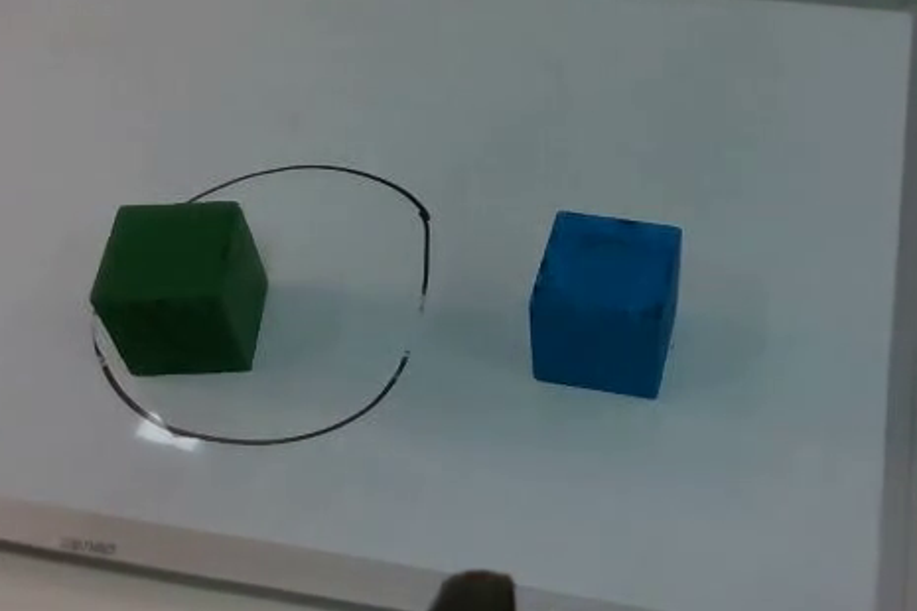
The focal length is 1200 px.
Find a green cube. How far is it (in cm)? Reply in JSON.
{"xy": [180, 284], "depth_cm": 45.8}
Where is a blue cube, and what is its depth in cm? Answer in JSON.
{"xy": [604, 290], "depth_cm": 44.4}
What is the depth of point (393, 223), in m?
0.545
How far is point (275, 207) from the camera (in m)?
0.555
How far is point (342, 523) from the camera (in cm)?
44.4
